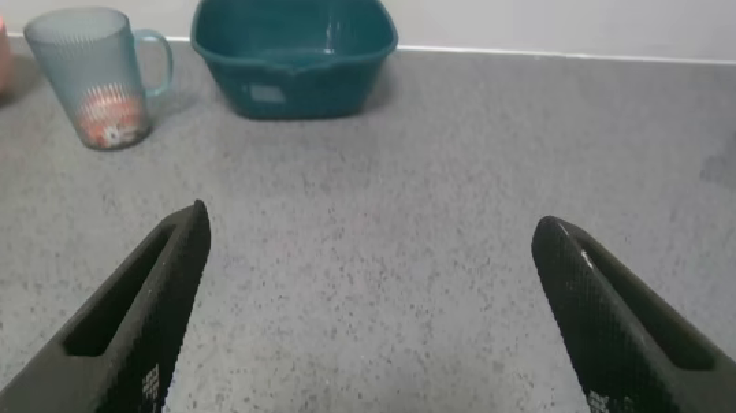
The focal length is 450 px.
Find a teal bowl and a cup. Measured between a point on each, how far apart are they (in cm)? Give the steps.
Teal bowl: at (292, 48), depth ≈ 57.5 cm
Cup: at (95, 84), depth ≈ 38.7 cm
Offset across the image ≈ 19.3 cm
Depth offset = 57.5 - 38.7 = 18.8 cm
Distance = √(offset across the image² + depth offset²) = √(19.3² + 18.8²) = 26.9 cm
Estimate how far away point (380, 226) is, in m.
0.378
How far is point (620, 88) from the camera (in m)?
0.567
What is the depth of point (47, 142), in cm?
44.7
